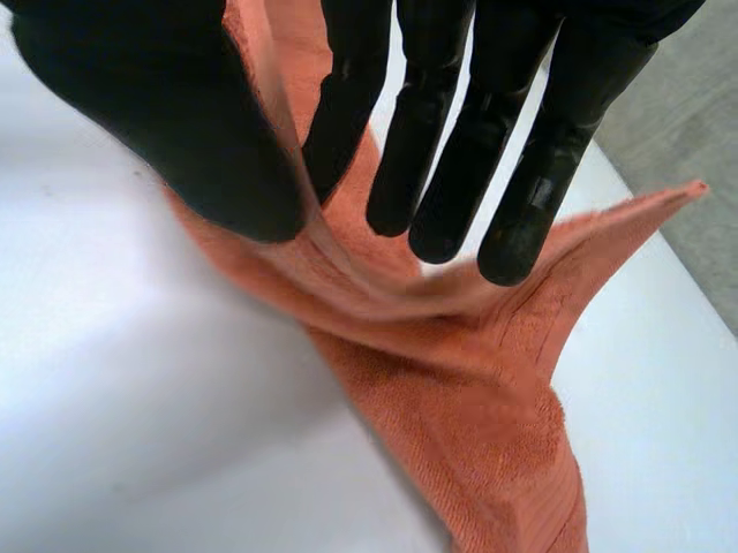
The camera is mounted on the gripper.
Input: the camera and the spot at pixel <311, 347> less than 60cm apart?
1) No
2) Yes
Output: 2
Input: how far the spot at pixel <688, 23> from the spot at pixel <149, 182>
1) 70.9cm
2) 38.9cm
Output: 1
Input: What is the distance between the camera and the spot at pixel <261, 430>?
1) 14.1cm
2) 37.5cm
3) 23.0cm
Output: 3
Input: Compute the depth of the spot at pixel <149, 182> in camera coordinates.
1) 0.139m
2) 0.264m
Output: 2
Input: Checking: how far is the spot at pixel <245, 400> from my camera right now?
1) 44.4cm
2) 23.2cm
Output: 2
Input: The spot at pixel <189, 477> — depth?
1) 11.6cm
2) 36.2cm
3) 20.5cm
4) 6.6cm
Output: 3
